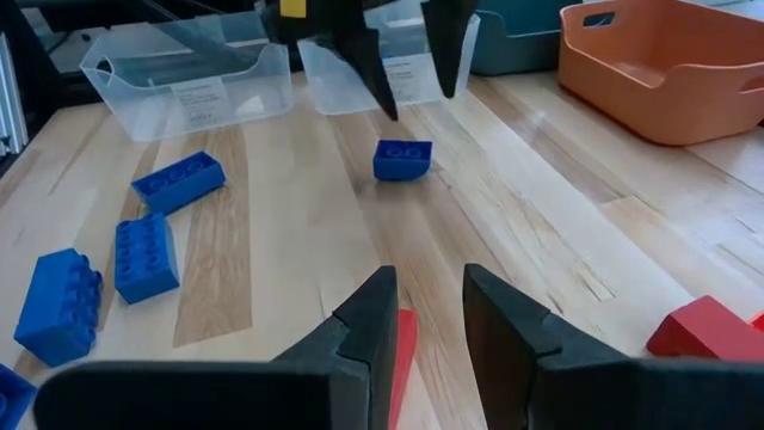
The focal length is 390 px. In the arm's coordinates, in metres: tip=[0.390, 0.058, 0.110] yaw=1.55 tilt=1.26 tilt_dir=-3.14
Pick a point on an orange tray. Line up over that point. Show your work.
Orange tray: pixel (670, 103)
Spot straight below the gripper: below the picture
Offset right in the picture ≈ 0.224 m
Offset up in the picture ≈ 0.245 m
Picture right, in the arm's axes = (cos(yaw), sin(yaw)) = (cos(1.55), sin(1.55)) = (0.021, 1.000)
Picture up, in the arm's axes = (-sin(yaw), cos(yaw)) = (-1.000, 0.021)
Move = offset right × picture right + offset up × picture up = 0.224 × (0.021, 1.000) + 0.245 × (-1.000, 0.021) = (-0.240, 0.229) m
New position = tip + move = (0.390, 0.058) + (-0.240, 0.229) = (0.150, 0.287) m
Distance to move = √((-0.240)² + 0.229²) = 0.332 m
Lined up before moving (within 0.02 m)? 0.332 ≥ 0.02, so no
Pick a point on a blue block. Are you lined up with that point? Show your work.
Blue block: pixel (189, 178)
Spot straight below the gripper: below the picture
Offset right in the picture ≈ -0.181 m
Offset up in the picture ≈ 0.194 m
Picture right, in the arm's axes = (cos(yaw), sin(yaw)) = (cos(1.55), sin(1.55)) = (0.021, 1.000)
Picture up, in the arm's axes = (-sin(yaw), cos(yaw)) = (-1.000, 0.021)
Move = offset right × picture right + offset up × picture up = -0.181 × (0.021, 1.000) + 0.194 × (-1.000, 0.021) = (-0.198, -0.177) m
New position = tip + move = (0.390, 0.058) + (-0.198, -0.177) = (0.192, -0.119) m
Distance to move = √((-0.198)² + (-0.177)²) = 0.266 m
Lined up (within 0.02 m)? 0.266 ≥ 0.02, so no
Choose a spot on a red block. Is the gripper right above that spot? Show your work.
Red block: pixel (701, 330)
Spot straight below the gripper: below the picture
Offset right in the picture ≈ 0.133 m
Offset up in the picture ≈ 0.038 m
Picture right, in the arm's axes = (cos(yaw), sin(yaw)) = (cos(1.55), sin(1.55)) = (0.021, 1.000)
Picture up, in the arm's axes = (-sin(yaw), cos(yaw)) = (-1.000, 0.021)
Move = offset right × picture right + offset up × picture up = 0.133 × (0.021, 1.000) + 0.038 × (-1.000, 0.021) = (-0.035, 0.134) m
New position = tip + move = (0.390, 0.058) + (-0.035, 0.134) = (0.355, 0.192) m
Distance to move = √((-0.035)² + 0.134²) = 0.138 m
Lined up (within 0.02 m)? 0.138 ≥ 0.02, so no
